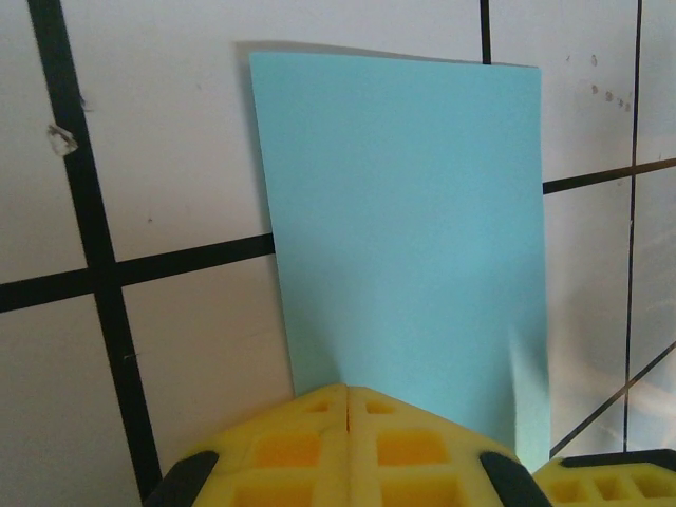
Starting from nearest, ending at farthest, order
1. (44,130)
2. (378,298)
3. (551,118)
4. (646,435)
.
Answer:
(44,130) → (378,298) → (551,118) → (646,435)

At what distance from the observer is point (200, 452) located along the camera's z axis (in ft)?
0.21

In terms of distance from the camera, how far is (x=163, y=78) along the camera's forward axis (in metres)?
0.07

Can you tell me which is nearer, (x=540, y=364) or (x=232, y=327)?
(x=232, y=327)

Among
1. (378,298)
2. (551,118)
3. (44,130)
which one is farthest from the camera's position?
(551,118)

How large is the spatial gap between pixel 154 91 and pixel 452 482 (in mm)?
74

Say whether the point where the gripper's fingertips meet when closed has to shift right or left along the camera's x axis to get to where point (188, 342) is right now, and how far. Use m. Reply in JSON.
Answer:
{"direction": "left", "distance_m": 0.028}

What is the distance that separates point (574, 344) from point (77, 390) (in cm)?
16.2

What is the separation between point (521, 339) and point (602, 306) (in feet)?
0.20

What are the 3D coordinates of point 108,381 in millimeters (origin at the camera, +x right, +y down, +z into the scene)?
(-37, 20, 67)

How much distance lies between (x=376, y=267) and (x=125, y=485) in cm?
6.4

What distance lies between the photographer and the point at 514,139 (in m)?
0.12

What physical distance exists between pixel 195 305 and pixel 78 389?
2.2 cm

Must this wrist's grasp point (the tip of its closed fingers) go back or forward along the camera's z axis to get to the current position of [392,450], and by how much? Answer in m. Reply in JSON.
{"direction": "back", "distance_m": 0.021}

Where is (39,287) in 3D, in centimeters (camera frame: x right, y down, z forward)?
(-4.3, 0.5, 6.0)

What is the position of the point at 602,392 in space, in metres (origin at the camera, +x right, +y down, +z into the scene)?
(0.115, 0.059, 0.179)

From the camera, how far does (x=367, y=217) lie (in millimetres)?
94

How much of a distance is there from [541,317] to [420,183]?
7.5 cm

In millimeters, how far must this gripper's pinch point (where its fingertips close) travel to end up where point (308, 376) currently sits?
12

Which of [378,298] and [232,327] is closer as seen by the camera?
[232,327]

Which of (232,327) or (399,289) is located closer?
(232,327)

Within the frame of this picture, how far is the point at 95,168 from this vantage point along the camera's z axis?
63mm

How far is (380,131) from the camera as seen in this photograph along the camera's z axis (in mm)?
94

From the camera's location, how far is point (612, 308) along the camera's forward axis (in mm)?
176

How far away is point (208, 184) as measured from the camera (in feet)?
0.24

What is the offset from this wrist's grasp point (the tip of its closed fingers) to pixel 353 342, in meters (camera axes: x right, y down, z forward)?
(0.003, -0.014, 0.002)

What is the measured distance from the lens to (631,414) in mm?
201
